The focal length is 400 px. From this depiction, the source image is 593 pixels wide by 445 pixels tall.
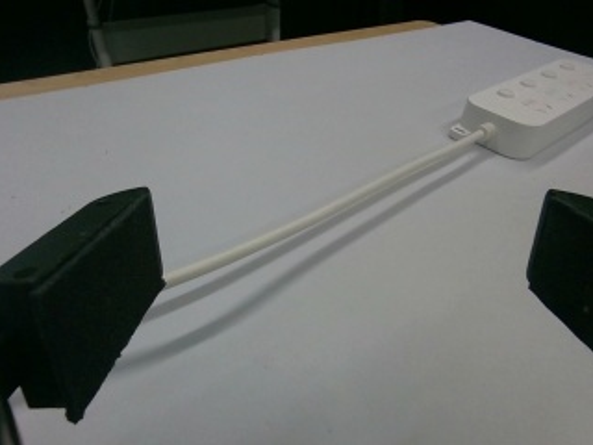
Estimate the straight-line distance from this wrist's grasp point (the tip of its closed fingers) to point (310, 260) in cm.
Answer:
11.6

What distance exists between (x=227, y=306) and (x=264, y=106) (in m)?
0.239

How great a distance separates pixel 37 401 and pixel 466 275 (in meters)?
0.206

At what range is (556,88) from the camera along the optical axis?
361 mm

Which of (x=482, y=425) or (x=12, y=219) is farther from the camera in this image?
(x=12, y=219)

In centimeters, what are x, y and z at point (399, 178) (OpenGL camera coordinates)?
(6.9, 2.9, -26.4)

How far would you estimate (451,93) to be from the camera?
1.402 feet

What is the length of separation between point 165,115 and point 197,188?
0.120m

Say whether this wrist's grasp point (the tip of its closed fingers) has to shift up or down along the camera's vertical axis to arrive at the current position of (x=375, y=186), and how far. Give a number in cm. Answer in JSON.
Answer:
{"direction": "up", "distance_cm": 2.9}

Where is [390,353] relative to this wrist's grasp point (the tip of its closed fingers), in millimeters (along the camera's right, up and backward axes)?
(27, -53, -69)

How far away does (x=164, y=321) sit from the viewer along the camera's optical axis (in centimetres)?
19.3

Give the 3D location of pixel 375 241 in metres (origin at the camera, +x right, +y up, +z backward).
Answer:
(0.047, -0.012, -0.239)

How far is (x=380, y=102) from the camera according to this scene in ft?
1.307

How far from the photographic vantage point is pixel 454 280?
216 mm

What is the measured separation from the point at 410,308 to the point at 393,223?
2.67 inches

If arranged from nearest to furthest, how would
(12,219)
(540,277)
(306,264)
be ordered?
1. (540,277)
2. (306,264)
3. (12,219)

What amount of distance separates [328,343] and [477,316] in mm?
78

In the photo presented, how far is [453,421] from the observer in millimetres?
156

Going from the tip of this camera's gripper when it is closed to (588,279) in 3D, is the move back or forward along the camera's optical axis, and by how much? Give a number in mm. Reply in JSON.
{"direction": "back", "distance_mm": 35}

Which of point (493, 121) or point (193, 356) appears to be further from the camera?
point (493, 121)

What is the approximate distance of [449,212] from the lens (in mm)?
263

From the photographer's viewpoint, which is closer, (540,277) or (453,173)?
(540,277)

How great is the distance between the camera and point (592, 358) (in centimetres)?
17.9

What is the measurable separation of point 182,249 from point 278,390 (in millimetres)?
103

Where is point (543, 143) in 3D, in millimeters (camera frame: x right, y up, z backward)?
(207, 66, -325)

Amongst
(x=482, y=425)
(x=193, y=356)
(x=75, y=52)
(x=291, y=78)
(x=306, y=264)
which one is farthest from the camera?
(x=75, y=52)

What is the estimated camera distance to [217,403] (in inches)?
6.39
